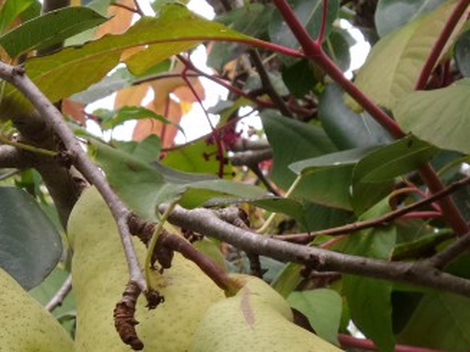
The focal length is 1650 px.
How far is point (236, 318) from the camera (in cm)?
54.4
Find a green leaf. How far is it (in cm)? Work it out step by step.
Pixel: (112, 49)
Edge pixels: (32, 78), (245, 35)
Size in the image = √((245 - 32)² + (78 - 35)²) = 217 px
Physical size ≈ 8.3 cm
Distance from the camera = focal length × physical size / size in the image = 1650 × 8.3 / 217 = 63.1 cm
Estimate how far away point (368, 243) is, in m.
0.66
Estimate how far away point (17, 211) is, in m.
0.70
